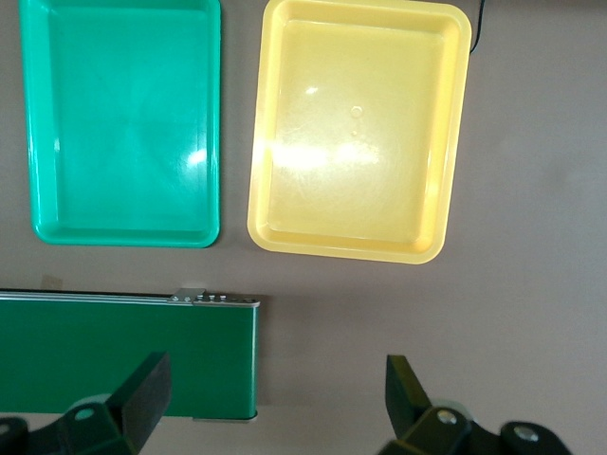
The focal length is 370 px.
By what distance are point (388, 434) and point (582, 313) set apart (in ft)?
1.110

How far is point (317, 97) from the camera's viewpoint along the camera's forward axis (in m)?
0.496

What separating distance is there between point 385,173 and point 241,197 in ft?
0.664

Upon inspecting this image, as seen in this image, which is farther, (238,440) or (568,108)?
(238,440)

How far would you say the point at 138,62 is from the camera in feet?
1.612

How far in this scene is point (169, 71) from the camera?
493mm

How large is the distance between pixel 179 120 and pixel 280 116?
0.452ft

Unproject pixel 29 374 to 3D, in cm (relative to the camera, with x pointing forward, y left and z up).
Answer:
(46.5, 35.3, -18.7)

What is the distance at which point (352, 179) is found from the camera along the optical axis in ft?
1.668

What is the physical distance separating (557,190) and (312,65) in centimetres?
38.3

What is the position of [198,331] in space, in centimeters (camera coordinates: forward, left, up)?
(46.1, 13.5, -12.9)

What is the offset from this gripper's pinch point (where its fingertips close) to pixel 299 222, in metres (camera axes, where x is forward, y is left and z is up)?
(0.351, -0.001, 0.069)

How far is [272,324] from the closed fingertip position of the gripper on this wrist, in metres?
0.378

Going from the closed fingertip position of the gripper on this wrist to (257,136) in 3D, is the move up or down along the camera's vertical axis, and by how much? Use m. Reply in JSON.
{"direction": "up", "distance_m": 0.179}

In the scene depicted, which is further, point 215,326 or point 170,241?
point 170,241

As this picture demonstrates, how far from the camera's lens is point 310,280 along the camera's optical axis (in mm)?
525

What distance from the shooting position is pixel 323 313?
1.739ft

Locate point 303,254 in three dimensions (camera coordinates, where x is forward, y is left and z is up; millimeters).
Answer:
(521, 4, -36)

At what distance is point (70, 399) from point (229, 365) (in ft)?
0.687

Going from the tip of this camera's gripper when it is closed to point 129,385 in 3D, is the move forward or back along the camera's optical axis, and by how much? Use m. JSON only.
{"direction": "back", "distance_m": 0.042}

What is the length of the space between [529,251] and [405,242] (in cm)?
18.1

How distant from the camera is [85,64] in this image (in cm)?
49.2

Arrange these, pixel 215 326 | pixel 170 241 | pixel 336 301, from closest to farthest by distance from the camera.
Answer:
pixel 215 326 → pixel 170 241 → pixel 336 301

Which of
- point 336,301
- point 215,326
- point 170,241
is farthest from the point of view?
point 336,301

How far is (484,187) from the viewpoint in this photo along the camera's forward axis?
51.1 centimetres

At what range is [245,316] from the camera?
0.461m

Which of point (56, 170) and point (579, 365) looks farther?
point (579, 365)
